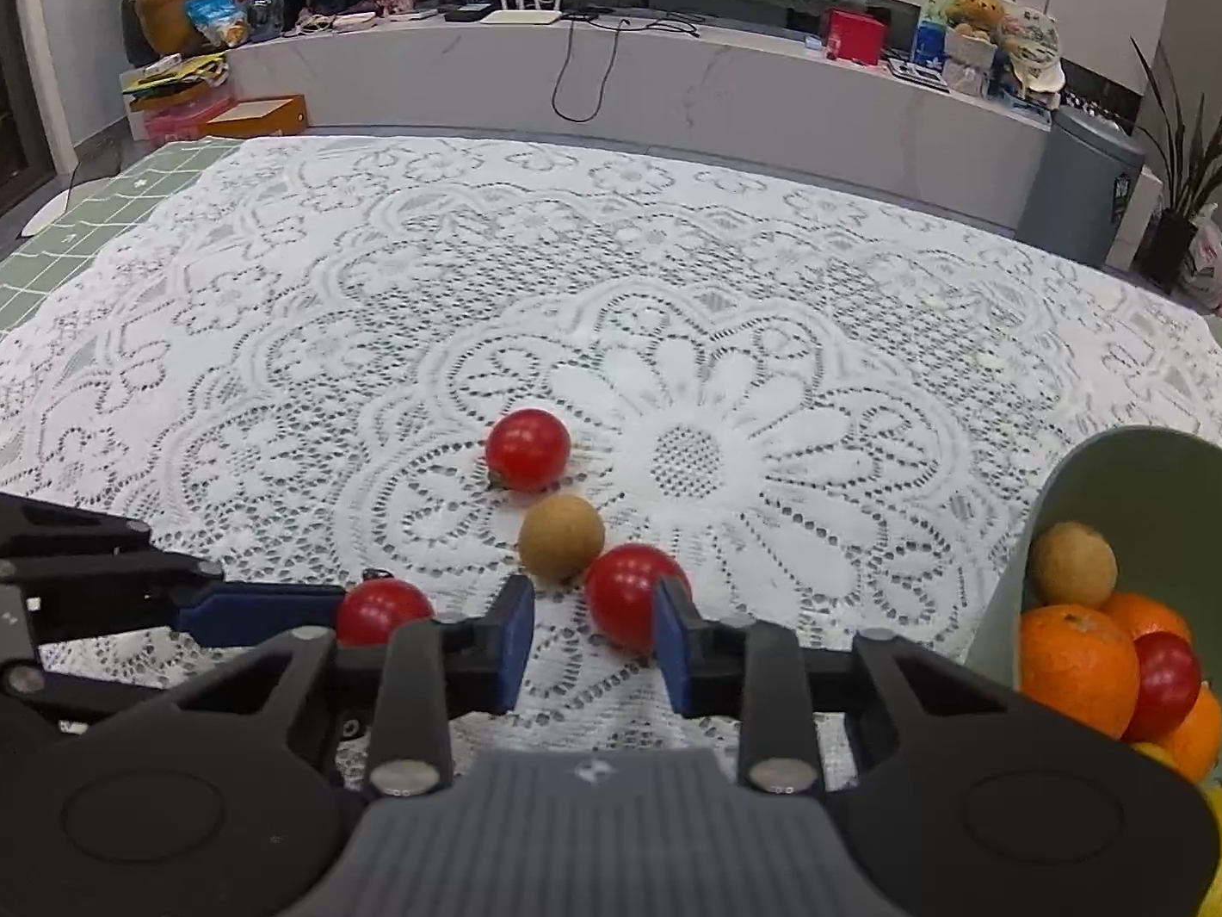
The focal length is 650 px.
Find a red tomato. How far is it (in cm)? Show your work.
Location: (621, 579)
Edges: (603, 633), (658, 550)
Size in the image = √((658 − 603)² + (633 − 550)²) = 100 px
True size ≈ 2.9 cm
Depth = focal length × true size ÷ size in the image = 650 × 2.9 ÷ 100 = 18.9 cm
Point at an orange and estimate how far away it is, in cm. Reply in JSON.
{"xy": [1080, 665], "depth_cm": 10.3}
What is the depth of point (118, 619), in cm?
12.2
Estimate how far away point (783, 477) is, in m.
0.24
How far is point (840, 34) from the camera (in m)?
1.30
